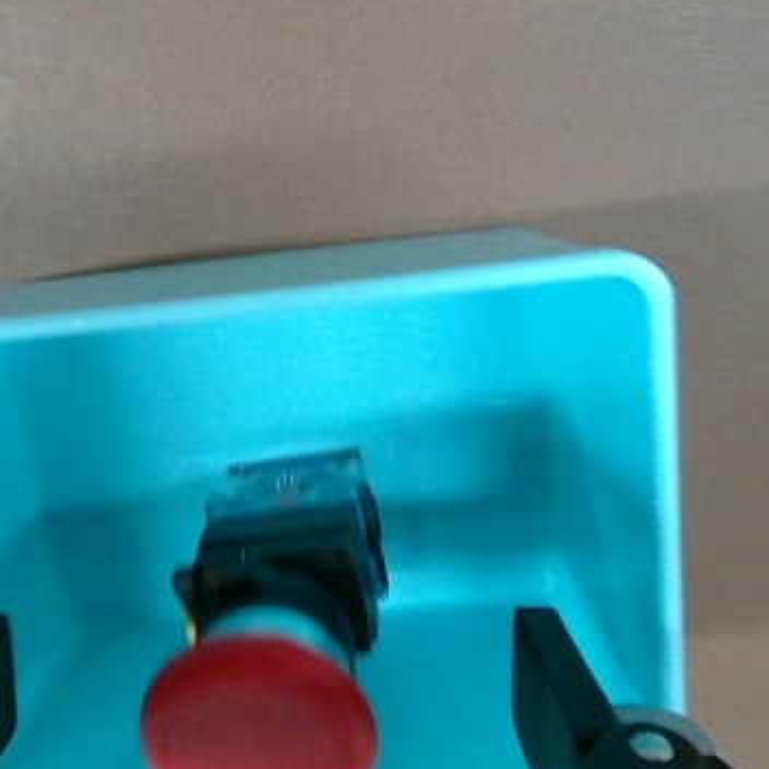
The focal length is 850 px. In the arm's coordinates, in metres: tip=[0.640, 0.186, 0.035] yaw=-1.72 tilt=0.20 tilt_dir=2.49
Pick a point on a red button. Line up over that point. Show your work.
Red button: pixel (258, 732)
Spot straight below the gripper: (268, 631)
Gap right in the image ≈ 0.004 m
Gap up in the image ≈ 0.007 m (measured parallel to the ground, though from here the point appears below the landing spot)
Image right, in the arm's axes = (cos(yaw), sin(yaw)) = (cos(-1.72), sin(-1.72)) = (-0.149, -0.989)
Image up, in the arm's axes = (-sin(yaw), cos(yaw)) = (0.989, -0.149)
Move = gap right × image right + gap up × image up = 0.004 × (-0.149, -0.989) + 0.007 × (0.989, -0.149) = (0.006, -0.005) m
Goal = tip + move = (0.640, 0.186) + (0.006, -0.005) = (0.646, 0.181) m
Distance to move = √(0.006² + (-0.005)²) = 0.008 m
Lined up before moving (within 0.02 m)? 0.008 < 0.02, so yes
